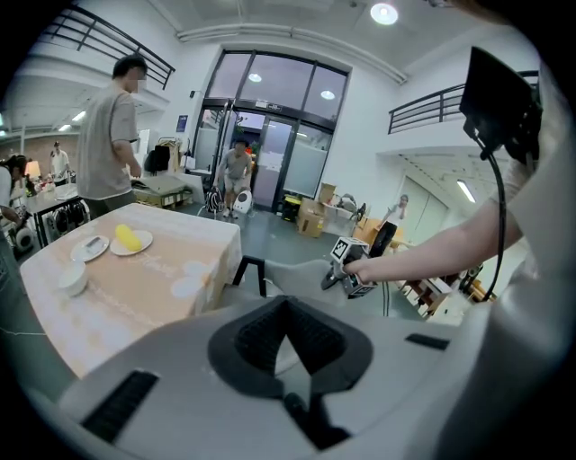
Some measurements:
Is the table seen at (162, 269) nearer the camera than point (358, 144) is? yes
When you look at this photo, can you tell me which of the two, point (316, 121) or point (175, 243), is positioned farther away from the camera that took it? point (316, 121)
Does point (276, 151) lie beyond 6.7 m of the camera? no
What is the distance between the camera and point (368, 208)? 2.79 m
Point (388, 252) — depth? 3.07 m
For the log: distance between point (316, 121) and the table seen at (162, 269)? 3.85 m
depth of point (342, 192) 3.21 m
